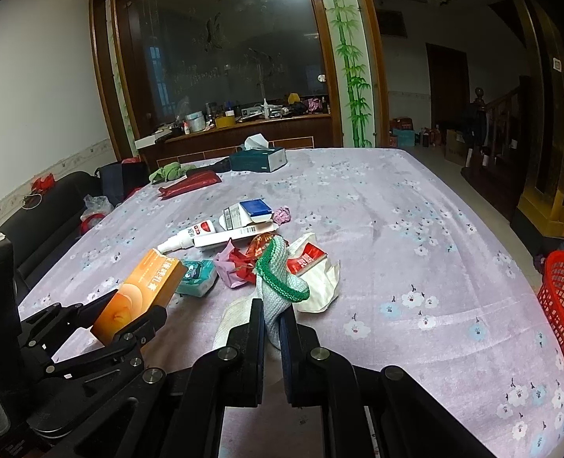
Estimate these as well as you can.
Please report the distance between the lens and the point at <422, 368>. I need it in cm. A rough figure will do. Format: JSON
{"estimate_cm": 15}

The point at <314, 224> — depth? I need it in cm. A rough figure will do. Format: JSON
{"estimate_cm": 37}

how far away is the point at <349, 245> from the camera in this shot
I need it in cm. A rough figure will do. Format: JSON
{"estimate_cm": 31}

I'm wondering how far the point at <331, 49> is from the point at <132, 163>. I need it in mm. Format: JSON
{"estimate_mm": 1268}

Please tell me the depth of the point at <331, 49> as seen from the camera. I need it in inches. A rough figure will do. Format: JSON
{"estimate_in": 35}

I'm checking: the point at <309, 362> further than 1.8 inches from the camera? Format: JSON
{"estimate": true}

